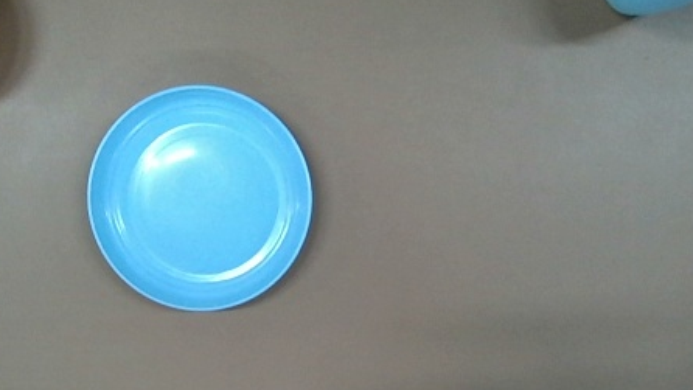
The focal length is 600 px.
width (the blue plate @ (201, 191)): 20 cm
